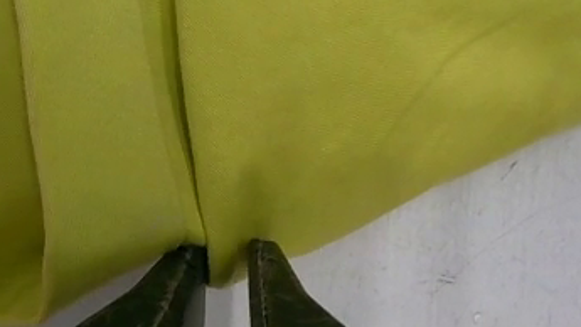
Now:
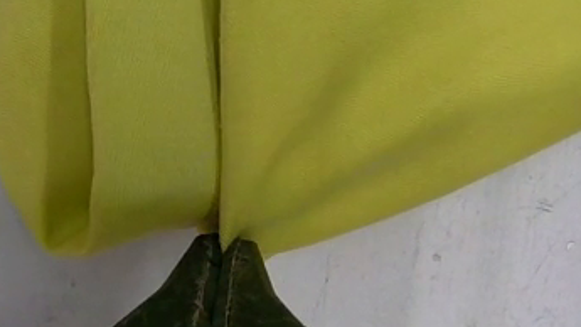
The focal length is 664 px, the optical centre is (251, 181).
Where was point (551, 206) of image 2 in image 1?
[454, 277]
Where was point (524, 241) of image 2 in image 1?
[429, 318]
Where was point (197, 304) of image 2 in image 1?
on the gripper
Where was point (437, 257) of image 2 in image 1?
out of view
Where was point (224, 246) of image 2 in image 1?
on the gripper
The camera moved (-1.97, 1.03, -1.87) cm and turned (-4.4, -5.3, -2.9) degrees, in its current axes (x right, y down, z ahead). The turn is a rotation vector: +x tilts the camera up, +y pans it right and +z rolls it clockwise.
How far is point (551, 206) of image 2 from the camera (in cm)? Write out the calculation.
In image 1: (454, 277)
Lens distortion: small
Corrected for the turn = (454, 277) rotated by (4.4, 5.3, 2.9) degrees = (517, 240)
Shift in x = 517 - 551 = -34 px
Pixels from centre = 517 - 251 = 266 px
Depth = (focal length * move right - pixels from centre * move ahead) / shift = (664 * (-1.97) - 266 * (-1.87)) / (-34) = (-1308.08 - (-497.42)) / (-34) = -810.66 / (-34) = 23.8 cm
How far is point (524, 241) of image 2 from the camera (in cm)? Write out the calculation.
In image 1: (429, 318)
Lens distortion: small
Corrected for the turn = (429, 318) rotated by (4.4, 5.3, 2.9) degrees = (488, 279)
Shift in y = 279 - 241 = 38 px
Pixels from centre = 279 - 181 = 98 px
Depth = (focal length * move down - pixels from centre * move ahead) / shift = (664 * 1.03 - 98 * (-1.87)) / 38 = (683.92 - (-183.26)) / 38 = 867.18 / 38 = 22.8 cm
